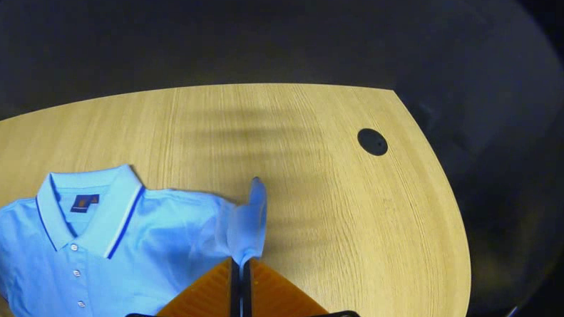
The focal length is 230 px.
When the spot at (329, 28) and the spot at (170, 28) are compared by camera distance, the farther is the spot at (329, 28).
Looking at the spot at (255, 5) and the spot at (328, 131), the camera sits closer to the spot at (255, 5).
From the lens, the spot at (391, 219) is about 26.7 centimetres away.
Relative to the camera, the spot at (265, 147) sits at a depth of 29.9 centimetres.
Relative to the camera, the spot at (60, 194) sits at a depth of 18.8 centimetres.
